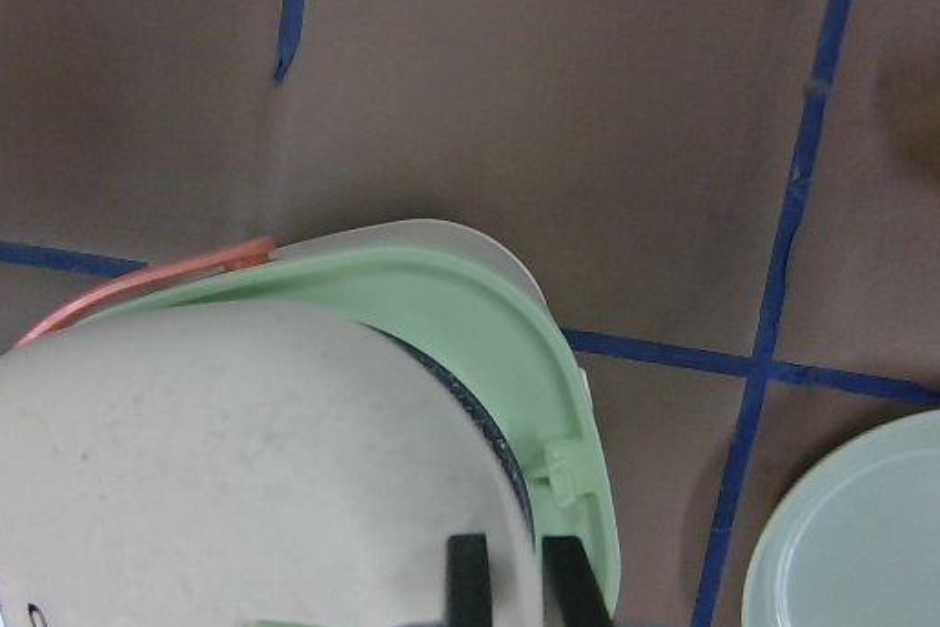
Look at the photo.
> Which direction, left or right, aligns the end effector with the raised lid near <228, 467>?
left
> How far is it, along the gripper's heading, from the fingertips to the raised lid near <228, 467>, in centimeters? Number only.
4
